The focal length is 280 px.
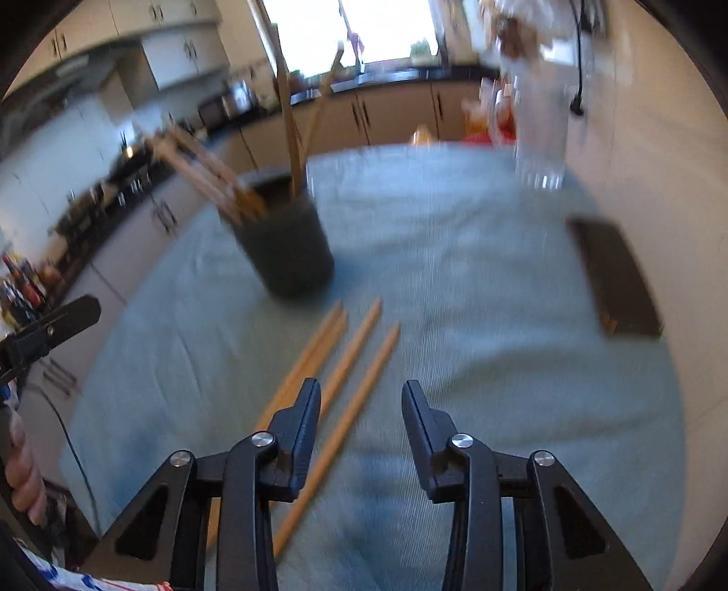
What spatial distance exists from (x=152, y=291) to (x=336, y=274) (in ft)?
1.027

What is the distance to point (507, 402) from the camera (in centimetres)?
15.8

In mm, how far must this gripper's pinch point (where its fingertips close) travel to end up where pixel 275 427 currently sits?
54

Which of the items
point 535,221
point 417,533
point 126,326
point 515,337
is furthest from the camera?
point 126,326

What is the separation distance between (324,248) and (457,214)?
160 millimetres

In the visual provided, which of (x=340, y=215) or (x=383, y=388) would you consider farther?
(x=340, y=215)

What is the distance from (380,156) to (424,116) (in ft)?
3.172

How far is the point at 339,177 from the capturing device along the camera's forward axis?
1.368 ft

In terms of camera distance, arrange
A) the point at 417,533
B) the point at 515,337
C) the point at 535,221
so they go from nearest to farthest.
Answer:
the point at 417,533, the point at 515,337, the point at 535,221

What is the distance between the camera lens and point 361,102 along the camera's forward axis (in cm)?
108.1

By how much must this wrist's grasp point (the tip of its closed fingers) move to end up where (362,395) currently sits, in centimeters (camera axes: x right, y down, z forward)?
(0.1, 1.9, 5.5)

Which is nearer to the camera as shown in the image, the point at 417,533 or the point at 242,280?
the point at 417,533

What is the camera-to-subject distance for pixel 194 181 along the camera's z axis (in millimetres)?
183

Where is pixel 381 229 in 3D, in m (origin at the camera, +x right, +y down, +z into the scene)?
(0.025, -0.093, 0.299)

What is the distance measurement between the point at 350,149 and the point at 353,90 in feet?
1.136

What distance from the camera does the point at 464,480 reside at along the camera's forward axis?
0.197 ft

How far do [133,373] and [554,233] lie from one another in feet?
1.676

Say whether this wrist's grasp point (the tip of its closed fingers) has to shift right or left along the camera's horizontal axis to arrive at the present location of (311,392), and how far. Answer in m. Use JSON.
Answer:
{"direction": "left", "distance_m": 0.020}

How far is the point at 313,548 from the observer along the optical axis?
0.125m

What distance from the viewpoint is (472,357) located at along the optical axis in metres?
0.185

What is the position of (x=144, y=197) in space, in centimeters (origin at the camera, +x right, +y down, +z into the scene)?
(-86.9, -47.2, 81.1)

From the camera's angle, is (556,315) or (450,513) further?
(556,315)

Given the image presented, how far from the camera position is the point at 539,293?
0.203 metres

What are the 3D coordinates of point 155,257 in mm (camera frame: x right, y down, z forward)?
(-841, -233, 915)

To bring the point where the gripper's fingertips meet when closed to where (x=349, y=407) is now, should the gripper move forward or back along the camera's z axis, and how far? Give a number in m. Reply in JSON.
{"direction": "forward", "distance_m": 0.050}

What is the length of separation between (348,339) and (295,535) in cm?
15.2

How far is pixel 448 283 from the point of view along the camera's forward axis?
23.2 cm
